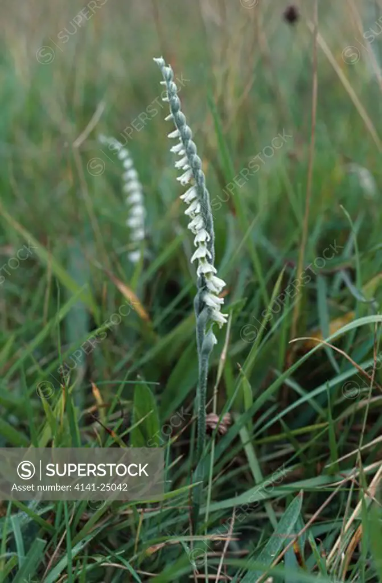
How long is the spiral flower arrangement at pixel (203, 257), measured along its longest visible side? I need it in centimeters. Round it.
About 13cm
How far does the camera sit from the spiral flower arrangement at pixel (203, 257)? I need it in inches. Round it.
About 10in
